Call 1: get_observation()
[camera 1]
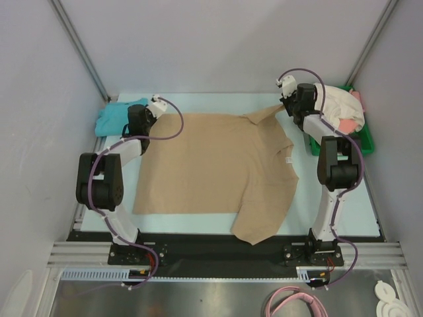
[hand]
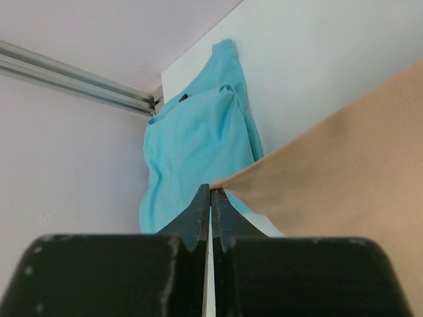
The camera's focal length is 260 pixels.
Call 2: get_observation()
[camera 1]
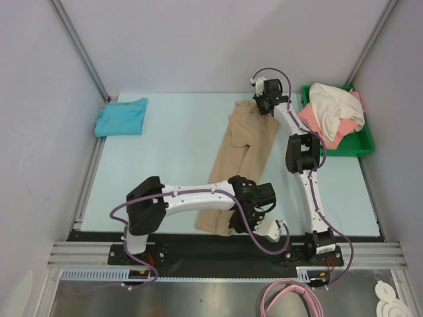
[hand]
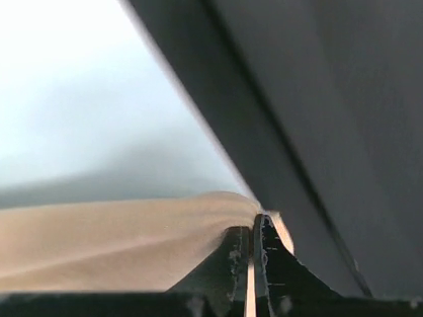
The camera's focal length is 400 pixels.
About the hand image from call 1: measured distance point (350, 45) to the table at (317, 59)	3 cm
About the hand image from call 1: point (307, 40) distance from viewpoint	26 cm
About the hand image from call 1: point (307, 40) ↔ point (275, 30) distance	4 cm
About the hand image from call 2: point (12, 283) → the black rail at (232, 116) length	14 cm
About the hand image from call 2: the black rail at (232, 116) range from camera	18 cm
